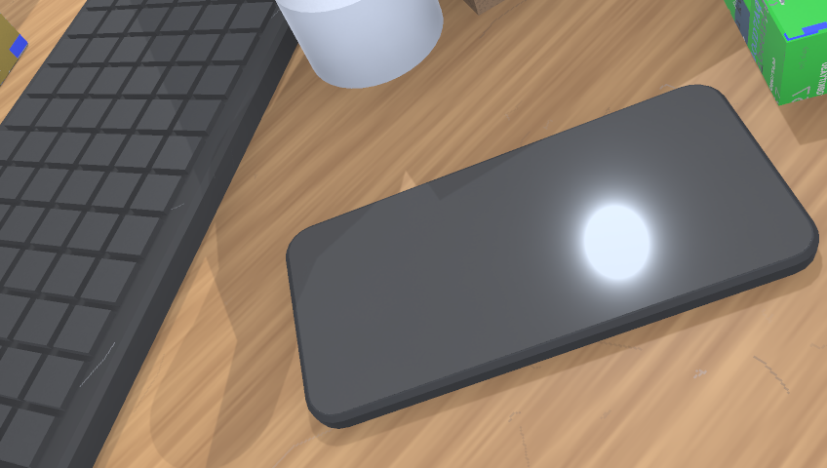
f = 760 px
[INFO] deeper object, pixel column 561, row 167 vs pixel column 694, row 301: pixel column 561, row 167
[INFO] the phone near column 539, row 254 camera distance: 9.0 inches
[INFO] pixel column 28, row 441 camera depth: 9.3 inches
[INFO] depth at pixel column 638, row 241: 8.8 inches
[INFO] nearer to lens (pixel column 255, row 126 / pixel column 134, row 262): pixel column 134, row 262
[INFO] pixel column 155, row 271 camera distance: 10.4 inches
